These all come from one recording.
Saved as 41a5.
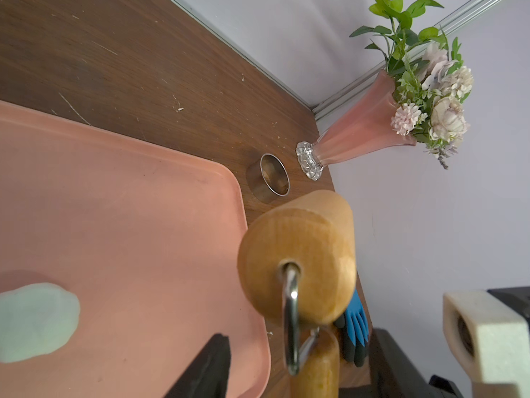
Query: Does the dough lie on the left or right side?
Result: left
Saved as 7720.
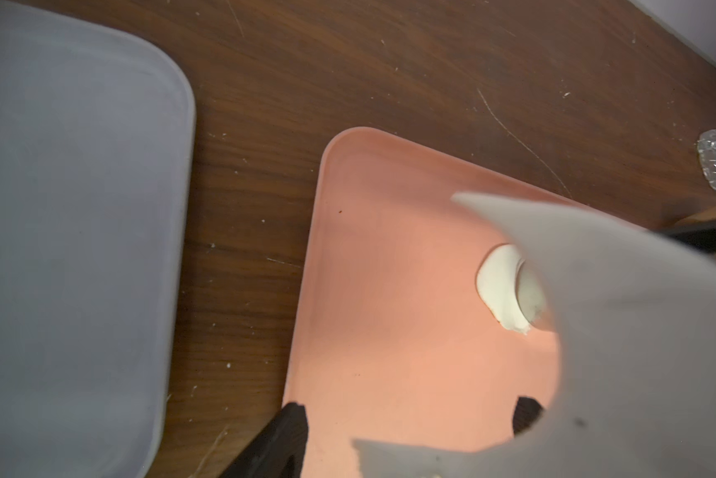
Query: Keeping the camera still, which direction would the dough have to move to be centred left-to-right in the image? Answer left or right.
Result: left
